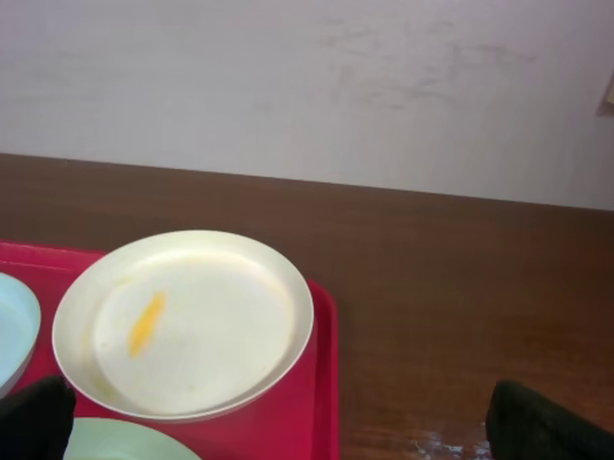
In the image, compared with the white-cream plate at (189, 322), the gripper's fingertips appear lower.
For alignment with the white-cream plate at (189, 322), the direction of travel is left.
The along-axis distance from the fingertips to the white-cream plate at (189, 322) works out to 0.207 metres.
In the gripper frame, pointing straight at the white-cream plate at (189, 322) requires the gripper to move down.
